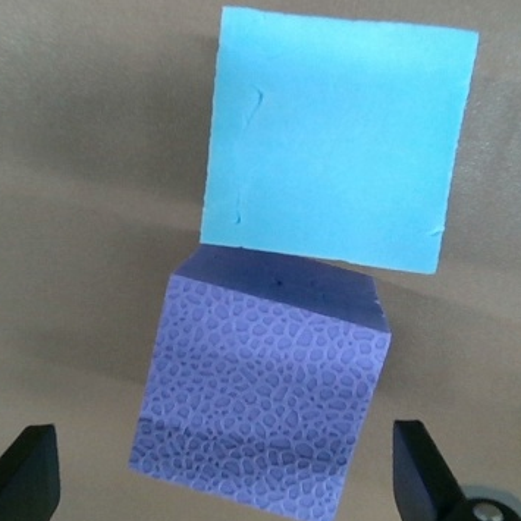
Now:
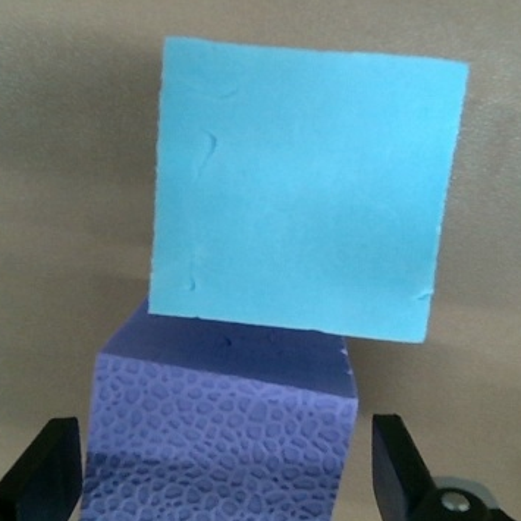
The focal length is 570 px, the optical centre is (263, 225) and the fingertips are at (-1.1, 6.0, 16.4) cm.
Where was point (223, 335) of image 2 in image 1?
[275, 277]
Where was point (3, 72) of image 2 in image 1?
[71, 46]
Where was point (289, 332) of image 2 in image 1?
[325, 270]
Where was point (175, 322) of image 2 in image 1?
[227, 253]
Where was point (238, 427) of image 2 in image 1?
[286, 349]
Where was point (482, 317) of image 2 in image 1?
[490, 275]
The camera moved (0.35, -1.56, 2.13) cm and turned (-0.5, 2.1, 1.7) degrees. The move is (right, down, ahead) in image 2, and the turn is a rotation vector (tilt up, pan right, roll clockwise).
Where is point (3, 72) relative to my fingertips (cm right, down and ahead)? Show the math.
Same point in image 1: (71, 46)
Lens distortion: small
Corrected for the turn = (71, 46) rotated by (0.5, -2.1, -1.7) degrees = (41, 44)
Shift in x = 41 - 3 = 38 px
Pixels from centre = 41 - 263 = -222 px
Depth = (focal length * move right - pixels from centre * move ahead) / shift = (570 * 0.35 - (-222) * 2.13) / 38 = (199.5 - (-472.86)) / 38 = 672.36 / 38 = 17.7 cm
Right of the camera = (x - centre x) * depth / focal length = (3 - 263) * 17.7 / 570 = -8.1 cm
Down from the camera = (y - centre y) * depth / focal length = (72 - 225) * 17.7 / 570 = -4.8 cm
From the fingertips = (right, down, depth) - fingertips = (-8.1, -4.8, 17.7) - (-1.1, 6.0, 16.4) = (-7.0, -10.8, 1.3) cm
If I closed now, would that point be between the fingertips? no
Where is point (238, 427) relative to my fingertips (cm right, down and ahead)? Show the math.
Same point in image 1: (286, 349)
Lens distortion: small
Corrected for the turn = (286, 349) rotated by (0.5, -2.1, -1.7) degrees = (269, 343)
Shift in y = 343 - 427 = -84 px
Pixels from centre = 343 - 225 = 118 px
Depth = (focal length * move down - pixels from centre * move ahead) / shift = (570 * (-1.56) - 118 * 2.13) / (-84) = (-889.2 - 251.34) / (-84) = -1140.54 / (-84) = 13.6 cm
Right of the camera = (x - centre x) * depth / focal length = (238 - 263) * 13.6 / 570 = -0.6 cm
Down from the camera = (y - centre y) * depth / focal length = (427 - 225) * 13.6 / 570 = 4.8 cm
From the fingertips = (right, down, depth) - fingertips = (-0.6, 4.8, 13.6) - (-1.1, 6.0, 16.4) = (0.5, -1.2, -2.8) cm
If I closed now, would that point be between the fingertips? maybe
